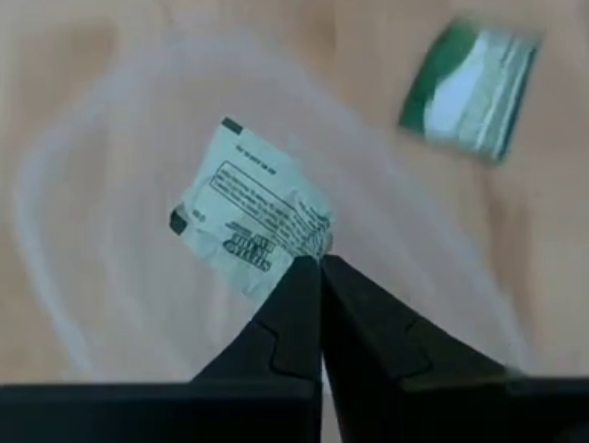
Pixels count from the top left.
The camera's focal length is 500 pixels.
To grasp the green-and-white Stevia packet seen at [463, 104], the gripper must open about four centimetres.
